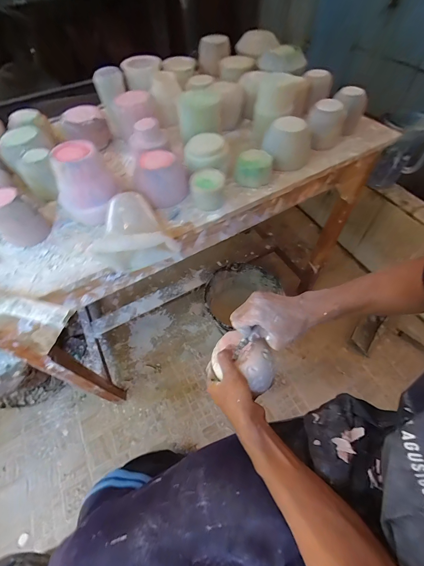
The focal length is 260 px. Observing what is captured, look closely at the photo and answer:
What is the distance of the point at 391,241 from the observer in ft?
3.391

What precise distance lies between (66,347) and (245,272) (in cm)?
85.3

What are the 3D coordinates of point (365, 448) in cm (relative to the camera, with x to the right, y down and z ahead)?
(21.6, 23.3, 36.4)

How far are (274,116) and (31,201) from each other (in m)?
0.542

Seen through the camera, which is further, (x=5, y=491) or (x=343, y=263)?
(x=343, y=263)

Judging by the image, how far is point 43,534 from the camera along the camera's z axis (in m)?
0.821

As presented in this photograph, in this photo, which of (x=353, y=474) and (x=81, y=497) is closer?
(x=353, y=474)

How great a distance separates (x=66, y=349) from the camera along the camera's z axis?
114.8 centimetres

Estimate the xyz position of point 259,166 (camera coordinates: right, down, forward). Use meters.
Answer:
(0.094, -0.230, 0.511)

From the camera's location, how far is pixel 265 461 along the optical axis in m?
0.326

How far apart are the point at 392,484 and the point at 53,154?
64.6 cm

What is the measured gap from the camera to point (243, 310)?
389 mm

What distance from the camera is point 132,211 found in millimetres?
454

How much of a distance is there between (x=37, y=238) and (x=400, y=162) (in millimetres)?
1237

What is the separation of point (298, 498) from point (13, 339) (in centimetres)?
51.9

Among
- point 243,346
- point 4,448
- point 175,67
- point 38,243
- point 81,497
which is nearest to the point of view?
point 243,346

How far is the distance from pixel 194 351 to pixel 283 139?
2.815 feet

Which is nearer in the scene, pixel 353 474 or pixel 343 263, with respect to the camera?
pixel 353 474

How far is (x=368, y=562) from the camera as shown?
10.22 inches

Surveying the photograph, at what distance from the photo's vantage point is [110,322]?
1.048 metres

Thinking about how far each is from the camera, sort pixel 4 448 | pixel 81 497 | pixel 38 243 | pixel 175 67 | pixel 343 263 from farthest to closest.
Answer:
pixel 343 263 > pixel 4 448 > pixel 81 497 > pixel 175 67 > pixel 38 243

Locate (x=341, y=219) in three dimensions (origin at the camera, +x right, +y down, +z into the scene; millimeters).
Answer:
(409, -202, 817)

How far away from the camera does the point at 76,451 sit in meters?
0.928
